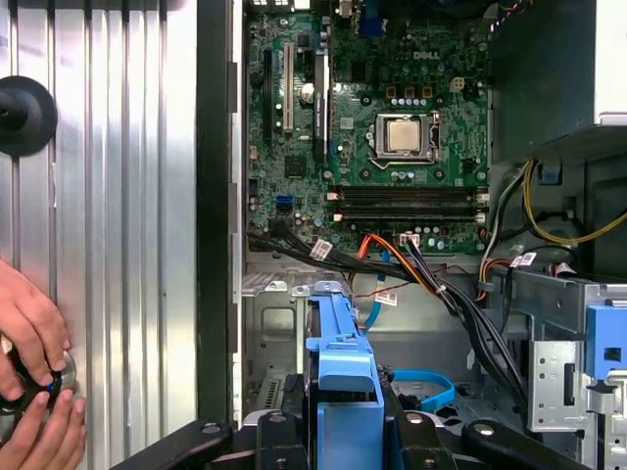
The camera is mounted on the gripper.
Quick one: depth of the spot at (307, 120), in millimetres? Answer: 391 millimetres.
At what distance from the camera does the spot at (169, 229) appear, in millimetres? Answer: Estimated at 414 millimetres.
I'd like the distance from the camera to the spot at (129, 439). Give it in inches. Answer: About 16.7 inches from the camera.
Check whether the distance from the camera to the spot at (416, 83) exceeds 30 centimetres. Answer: Yes.
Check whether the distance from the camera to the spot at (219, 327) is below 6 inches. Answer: No.
